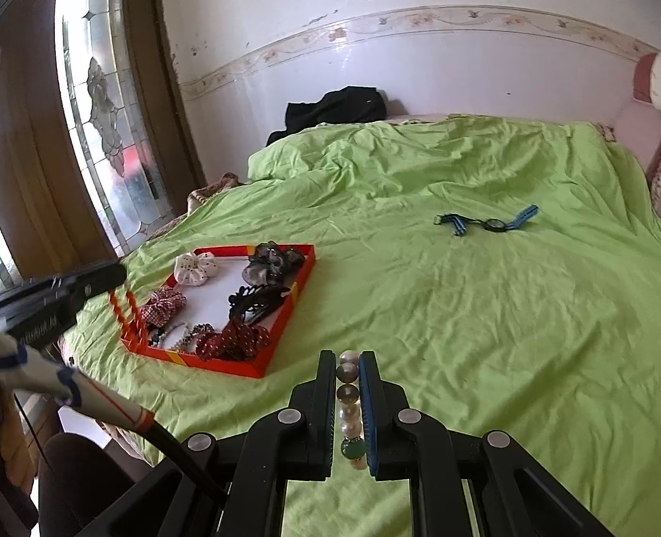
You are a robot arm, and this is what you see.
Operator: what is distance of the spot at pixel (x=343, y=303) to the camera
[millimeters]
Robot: 399
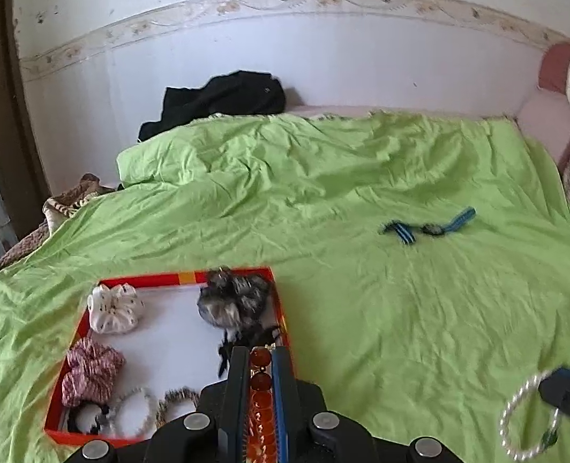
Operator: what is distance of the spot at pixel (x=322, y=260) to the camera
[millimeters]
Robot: 528
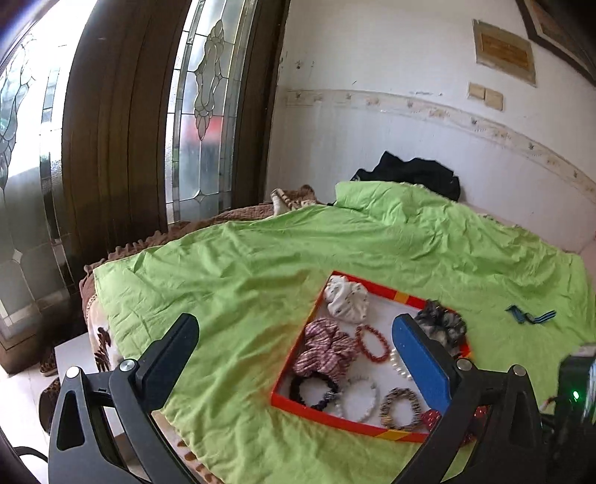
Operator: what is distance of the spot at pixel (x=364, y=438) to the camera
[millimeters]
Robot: 168
